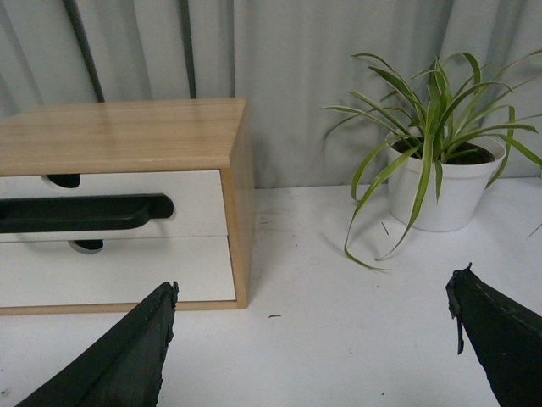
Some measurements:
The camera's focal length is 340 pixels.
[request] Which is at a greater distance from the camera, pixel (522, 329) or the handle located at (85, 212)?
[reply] The handle located at (85, 212)
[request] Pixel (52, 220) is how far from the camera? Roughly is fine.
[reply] 32 centimetres
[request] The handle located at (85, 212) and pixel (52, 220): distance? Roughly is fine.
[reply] 3 centimetres
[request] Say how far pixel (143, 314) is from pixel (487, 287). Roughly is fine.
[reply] 9 centimetres
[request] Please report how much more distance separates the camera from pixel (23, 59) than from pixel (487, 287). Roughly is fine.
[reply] 47 centimetres
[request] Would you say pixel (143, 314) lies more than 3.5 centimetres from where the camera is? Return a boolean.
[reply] True
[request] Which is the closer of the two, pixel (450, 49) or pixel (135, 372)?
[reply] Pixel (135, 372)
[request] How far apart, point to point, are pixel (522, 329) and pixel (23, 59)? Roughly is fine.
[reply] 72 centimetres
